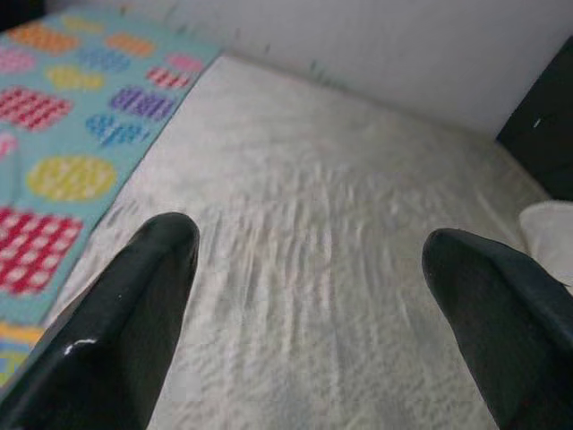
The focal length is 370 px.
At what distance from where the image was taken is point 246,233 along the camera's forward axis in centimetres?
66.4

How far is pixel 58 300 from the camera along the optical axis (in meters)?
0.465

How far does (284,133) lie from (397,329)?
24.77 inches

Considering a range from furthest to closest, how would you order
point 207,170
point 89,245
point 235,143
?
point 235,143 → point 207,170 → point 89,245

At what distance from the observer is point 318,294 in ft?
1.987

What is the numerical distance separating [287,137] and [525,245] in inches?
27.28

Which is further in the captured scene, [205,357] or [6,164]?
[6,164]

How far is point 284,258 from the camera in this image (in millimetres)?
645

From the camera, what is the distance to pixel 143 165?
0.726 m

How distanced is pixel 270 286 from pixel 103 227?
28.4cm

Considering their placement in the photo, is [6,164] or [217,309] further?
[6,164]

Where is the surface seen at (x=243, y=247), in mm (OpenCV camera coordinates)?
(-85, 54, 636)

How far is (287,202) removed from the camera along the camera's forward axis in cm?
77.8

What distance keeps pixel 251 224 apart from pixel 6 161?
0.431 metres

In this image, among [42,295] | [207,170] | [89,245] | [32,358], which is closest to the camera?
[32,358]

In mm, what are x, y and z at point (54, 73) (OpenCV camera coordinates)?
(-578, -346, 873)

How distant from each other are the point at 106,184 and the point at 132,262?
2.155 feet

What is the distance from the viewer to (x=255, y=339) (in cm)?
50.6

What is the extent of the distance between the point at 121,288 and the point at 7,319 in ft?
1.573

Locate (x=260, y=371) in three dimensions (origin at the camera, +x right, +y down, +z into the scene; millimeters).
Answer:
(-41, 201, 473)

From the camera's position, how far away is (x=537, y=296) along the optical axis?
65 millimetres

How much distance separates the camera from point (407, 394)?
0.515 m

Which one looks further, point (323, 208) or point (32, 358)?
point (323, 208)
